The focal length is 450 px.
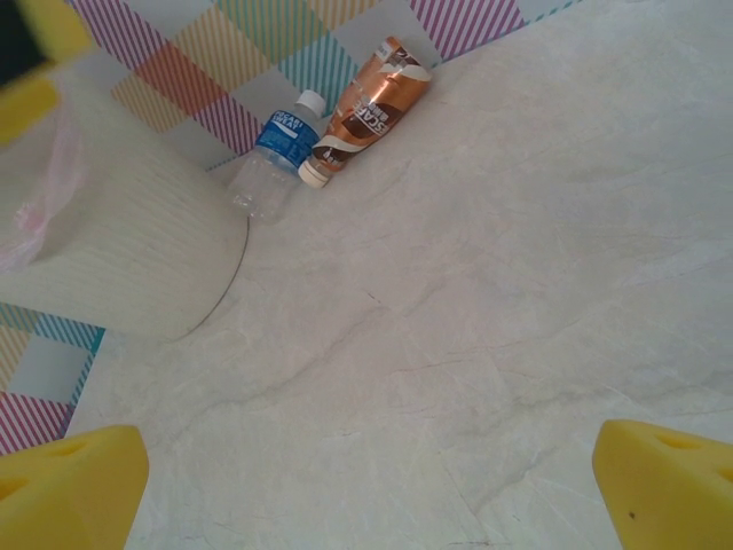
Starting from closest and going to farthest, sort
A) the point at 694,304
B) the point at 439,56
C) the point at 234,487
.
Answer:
1. the point at 694,304
2. the point at 234,487
3. the point at 439,56

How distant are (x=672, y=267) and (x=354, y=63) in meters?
0.389

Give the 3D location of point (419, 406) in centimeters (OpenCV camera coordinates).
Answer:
(4.2, 9.2, 31.9)

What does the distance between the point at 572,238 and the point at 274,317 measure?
0.286 meters

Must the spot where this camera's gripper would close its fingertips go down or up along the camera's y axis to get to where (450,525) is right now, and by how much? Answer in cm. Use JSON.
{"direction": "down", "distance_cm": 11.7}

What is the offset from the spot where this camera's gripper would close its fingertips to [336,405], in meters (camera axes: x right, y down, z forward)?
(-0.022, 0.069, 0.272)

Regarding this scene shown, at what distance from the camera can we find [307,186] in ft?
1.710

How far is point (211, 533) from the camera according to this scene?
1.273ft

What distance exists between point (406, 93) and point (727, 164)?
264 mm

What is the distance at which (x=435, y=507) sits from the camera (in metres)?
0.283

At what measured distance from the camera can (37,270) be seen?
39.9 centimetres

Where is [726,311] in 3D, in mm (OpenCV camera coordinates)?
(192, 18, 234)

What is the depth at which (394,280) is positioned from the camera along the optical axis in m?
0.382

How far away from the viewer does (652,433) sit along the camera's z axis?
8.1cm

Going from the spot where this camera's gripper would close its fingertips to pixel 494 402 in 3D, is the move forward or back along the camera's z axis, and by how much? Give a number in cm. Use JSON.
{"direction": "forward", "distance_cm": 19.5}

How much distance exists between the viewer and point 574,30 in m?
0.376

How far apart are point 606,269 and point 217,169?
58.5 centimetres

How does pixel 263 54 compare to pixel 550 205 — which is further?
pixel 263 54

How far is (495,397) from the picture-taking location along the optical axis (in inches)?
11.38

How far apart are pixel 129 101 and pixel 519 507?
2.176ft

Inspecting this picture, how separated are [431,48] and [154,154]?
1.015ft

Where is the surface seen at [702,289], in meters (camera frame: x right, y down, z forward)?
(0.188, 0.007, 0.245)

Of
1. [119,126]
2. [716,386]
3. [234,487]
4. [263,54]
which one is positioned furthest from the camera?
[263,54]

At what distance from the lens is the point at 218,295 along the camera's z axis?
20.66 inches

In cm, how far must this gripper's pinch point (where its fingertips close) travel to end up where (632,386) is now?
21.5

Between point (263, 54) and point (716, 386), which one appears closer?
point (716, 386)

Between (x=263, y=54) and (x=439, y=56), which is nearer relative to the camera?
(x=439, y=56)
